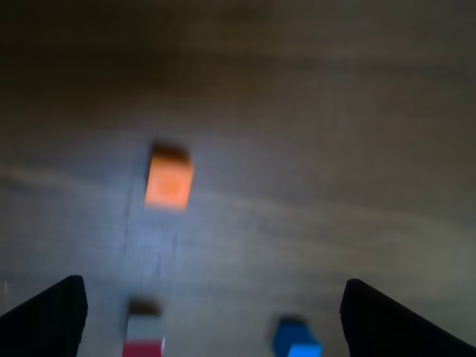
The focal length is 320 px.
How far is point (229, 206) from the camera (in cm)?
23.1
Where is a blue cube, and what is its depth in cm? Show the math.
Pixel: (298, 339)
Opposite edges: (274, 338), (313, 338)
Size in pixels = 313 - 274 = 39 px
True size: about 3.2 cm
Distance = focal length * true size / size in pixels = 320 * 3.2 / 39 = 26.3 cm
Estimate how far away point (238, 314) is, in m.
0.25
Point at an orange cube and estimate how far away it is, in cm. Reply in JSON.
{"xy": [169, 180], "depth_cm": 19.1}
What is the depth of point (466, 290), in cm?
29.5
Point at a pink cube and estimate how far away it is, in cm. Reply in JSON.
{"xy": [144, 335], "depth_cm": 21.7}
